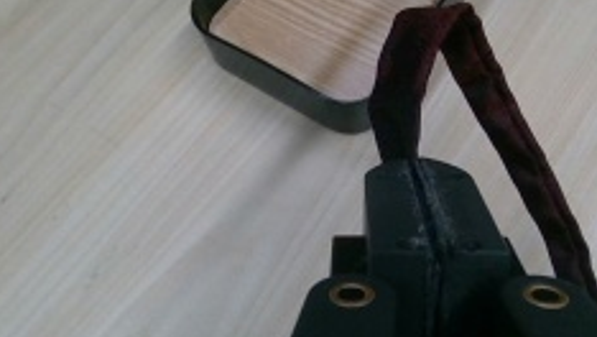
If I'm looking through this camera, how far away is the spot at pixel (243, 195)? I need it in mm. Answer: 249 mm
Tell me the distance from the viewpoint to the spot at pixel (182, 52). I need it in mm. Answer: 282 mm
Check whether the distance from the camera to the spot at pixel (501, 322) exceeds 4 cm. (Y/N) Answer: Y
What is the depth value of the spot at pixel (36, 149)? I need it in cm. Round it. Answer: 27 cm
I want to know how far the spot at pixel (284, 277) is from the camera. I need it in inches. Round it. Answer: 9 in
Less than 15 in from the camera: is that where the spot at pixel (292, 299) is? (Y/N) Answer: Y
